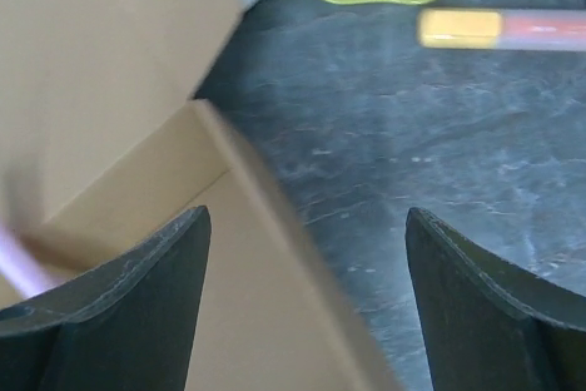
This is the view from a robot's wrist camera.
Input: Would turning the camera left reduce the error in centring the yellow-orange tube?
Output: No.
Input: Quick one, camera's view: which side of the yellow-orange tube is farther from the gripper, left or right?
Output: Right.
